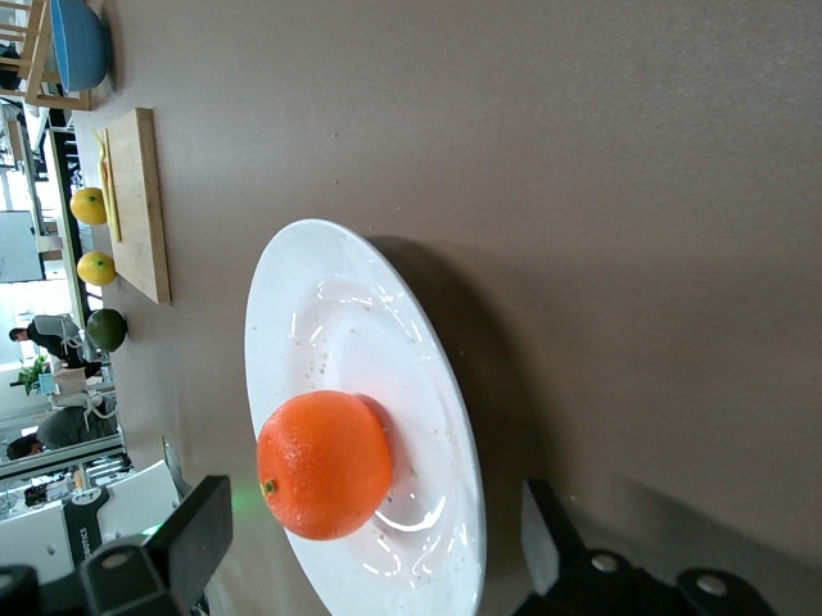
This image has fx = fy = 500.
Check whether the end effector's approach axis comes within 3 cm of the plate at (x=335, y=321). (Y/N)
N
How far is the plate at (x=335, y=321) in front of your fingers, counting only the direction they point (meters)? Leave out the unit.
0.127
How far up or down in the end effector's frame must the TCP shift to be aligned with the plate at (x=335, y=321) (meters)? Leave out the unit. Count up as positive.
0.039
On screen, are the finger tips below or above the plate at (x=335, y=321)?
below
